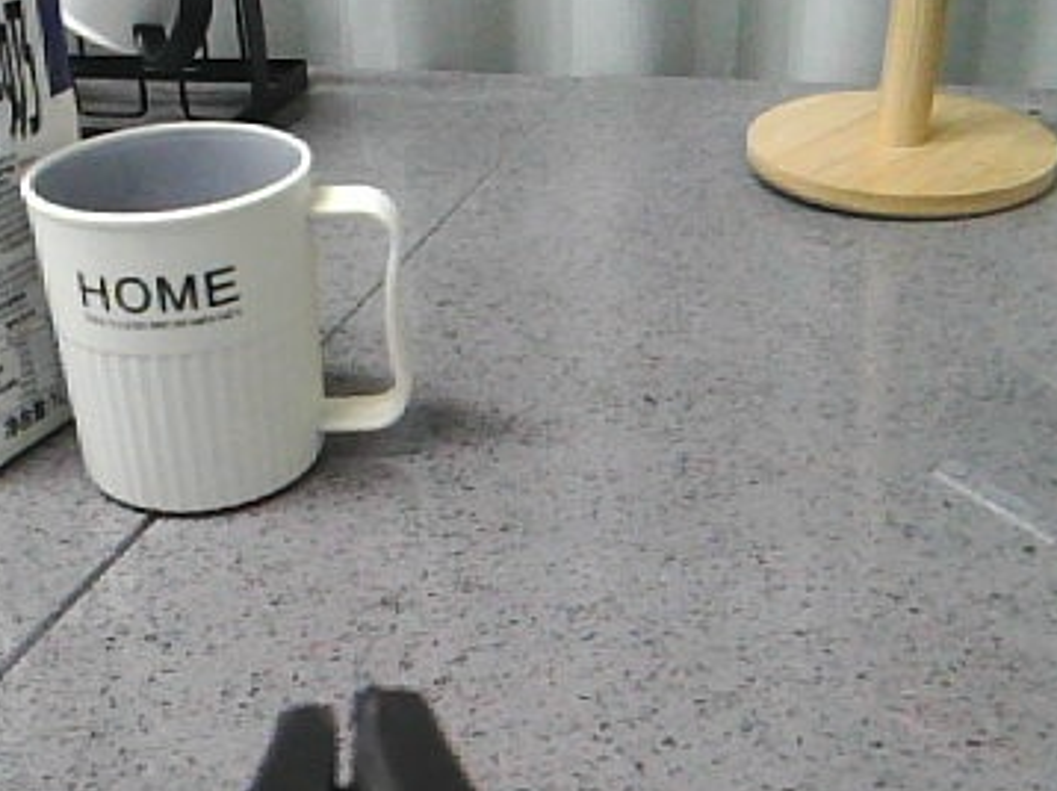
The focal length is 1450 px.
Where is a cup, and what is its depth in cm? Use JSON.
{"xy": [175, 249], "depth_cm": 38.7}
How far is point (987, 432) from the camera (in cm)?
44.0
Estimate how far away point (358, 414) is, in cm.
45.3
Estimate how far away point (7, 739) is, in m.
0.35
